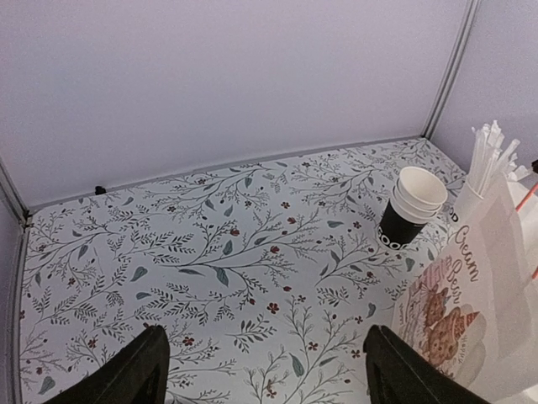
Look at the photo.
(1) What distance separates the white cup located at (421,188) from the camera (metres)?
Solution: 0.432
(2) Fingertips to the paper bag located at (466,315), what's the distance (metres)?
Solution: 0.224
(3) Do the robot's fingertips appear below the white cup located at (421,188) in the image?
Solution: yes
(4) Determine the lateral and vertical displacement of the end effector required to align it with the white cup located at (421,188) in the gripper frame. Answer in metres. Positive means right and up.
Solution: [0.257, -0.085]
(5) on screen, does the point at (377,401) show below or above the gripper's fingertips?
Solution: below
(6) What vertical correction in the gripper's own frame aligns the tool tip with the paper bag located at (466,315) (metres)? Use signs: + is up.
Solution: -0.100
